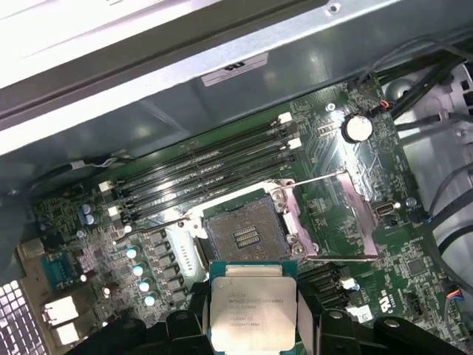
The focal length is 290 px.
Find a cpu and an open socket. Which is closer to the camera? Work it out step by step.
Cpu: pixel (253, 306), depth ≈ 14.1 cm
Open socket: pixel (244, 233), depth ≈ 23.8 cm
Comparison: 14.1 < 23.8
Closer to the camera: cpu
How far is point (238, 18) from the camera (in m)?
0.088
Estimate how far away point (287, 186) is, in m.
0.219
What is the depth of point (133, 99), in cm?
9.1
